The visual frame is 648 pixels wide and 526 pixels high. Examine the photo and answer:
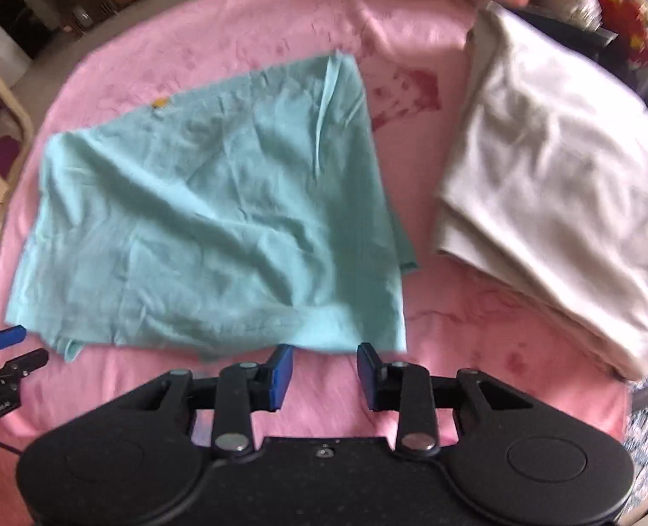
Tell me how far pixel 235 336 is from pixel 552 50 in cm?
34.9

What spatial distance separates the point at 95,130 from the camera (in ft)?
0.887

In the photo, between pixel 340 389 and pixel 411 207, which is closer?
pixel 340 389

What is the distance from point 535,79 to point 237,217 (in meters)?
0.247

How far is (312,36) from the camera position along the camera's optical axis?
27.8 cm

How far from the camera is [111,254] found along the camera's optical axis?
8.83 inches

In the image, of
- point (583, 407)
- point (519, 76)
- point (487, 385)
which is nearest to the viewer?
point (487, 385)

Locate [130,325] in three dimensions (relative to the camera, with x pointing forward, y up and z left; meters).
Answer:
(0.205, -0.045, 0.146)

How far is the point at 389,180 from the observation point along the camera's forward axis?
0.694ft

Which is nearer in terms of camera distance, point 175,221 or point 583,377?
point 583,377

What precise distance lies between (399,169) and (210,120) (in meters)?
0.163

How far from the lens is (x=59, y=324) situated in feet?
0.707

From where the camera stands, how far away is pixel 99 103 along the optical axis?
317mm

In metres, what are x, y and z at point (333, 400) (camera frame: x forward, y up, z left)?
(0.174, -0.081, -0.005)

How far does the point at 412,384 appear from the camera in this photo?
0.268 ft

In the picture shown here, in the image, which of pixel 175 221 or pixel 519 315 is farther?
pixel 175 221

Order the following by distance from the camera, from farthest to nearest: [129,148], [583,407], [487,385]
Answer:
1. [129,148]
2. [583,407]
3. [487,385]

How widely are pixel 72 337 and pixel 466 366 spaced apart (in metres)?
0.311

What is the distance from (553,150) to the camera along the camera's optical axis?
0.158 meters

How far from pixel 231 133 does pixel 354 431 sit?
0.232 m

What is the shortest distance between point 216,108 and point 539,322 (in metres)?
0.300

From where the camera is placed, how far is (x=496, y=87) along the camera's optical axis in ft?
0.558

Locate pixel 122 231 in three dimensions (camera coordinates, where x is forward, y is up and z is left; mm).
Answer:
(229, 28, 170)
